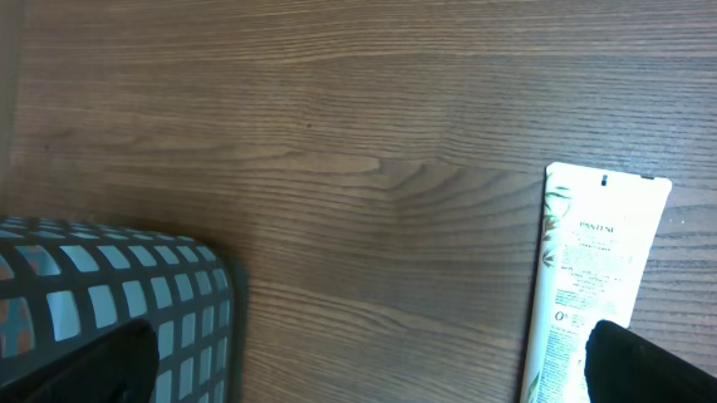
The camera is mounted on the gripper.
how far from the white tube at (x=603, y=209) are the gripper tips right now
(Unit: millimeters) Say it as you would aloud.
two hundred forty-eight millimetres
